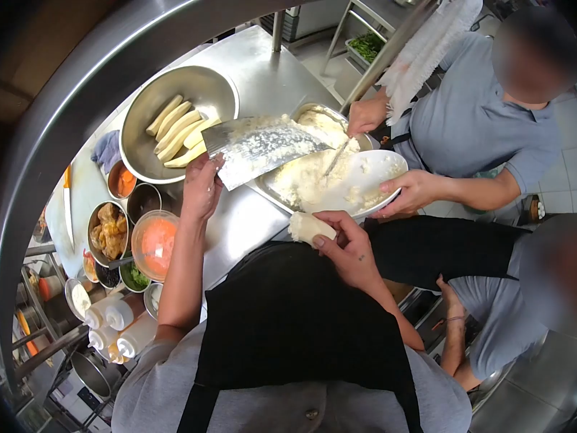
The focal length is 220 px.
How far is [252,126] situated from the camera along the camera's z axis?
1.221 ft

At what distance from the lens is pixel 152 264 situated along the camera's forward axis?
413 millimetres

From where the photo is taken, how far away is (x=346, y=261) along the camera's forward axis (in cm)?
31.5

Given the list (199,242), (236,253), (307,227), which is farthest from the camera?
(236,253)

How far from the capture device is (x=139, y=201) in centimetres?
52.1

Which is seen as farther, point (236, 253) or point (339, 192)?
point (236, 253)

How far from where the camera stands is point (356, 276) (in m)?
0.32

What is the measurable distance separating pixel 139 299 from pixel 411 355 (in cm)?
61.8

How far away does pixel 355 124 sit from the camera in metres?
0.50

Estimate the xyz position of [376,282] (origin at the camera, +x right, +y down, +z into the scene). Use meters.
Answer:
(0.141, 0.105, 0.325)

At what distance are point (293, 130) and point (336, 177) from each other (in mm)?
194

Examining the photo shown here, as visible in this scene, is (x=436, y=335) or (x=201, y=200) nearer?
(x=201, y=200)

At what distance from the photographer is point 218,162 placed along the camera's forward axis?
13.17 inches

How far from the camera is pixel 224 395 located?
0.481 ft

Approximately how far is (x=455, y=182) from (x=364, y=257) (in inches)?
10.27

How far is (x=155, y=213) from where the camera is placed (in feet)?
1.39

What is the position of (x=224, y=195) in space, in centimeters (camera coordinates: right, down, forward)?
(-18.8, -6.2, 62.8)

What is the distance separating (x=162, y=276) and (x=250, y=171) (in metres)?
0.30

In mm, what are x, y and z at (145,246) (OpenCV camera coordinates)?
(-317, 62, 414)

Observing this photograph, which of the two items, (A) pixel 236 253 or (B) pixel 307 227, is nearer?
(B) pixel 307 227

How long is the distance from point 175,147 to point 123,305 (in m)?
0.45

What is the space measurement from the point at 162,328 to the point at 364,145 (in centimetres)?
69.0

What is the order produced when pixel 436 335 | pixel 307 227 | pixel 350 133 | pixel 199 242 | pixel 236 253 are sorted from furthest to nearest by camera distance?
pixel 436 335, pixel 236 253, pixel 350 133, pixel 199 242, pixel 307 227
